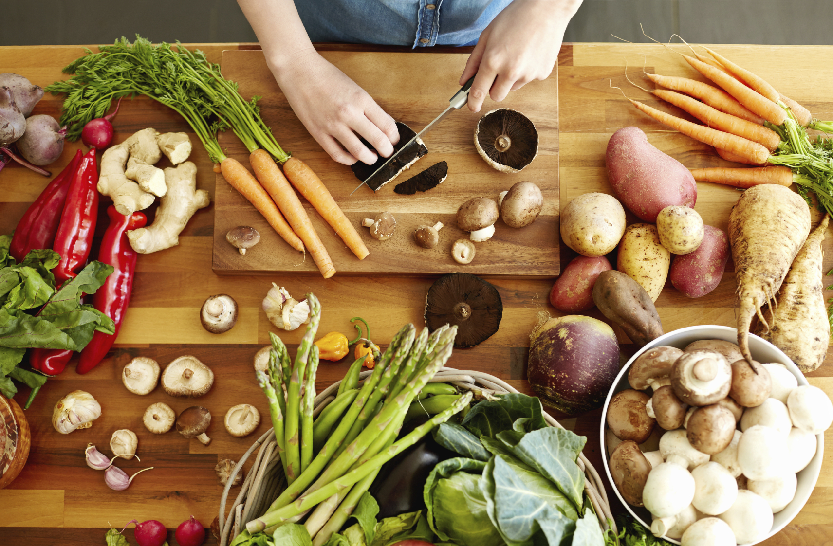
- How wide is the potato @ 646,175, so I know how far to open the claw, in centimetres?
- approximately 7.6 centimetres
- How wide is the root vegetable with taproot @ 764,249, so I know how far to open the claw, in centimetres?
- approximately 7.7 centimetres
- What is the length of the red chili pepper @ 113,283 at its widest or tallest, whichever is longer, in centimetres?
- approximately 19.9 centimetres
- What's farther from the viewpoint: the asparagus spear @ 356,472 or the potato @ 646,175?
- the potato
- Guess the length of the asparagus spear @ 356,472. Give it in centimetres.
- approximately 23.4 centimetres
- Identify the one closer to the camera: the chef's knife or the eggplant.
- the eggplant
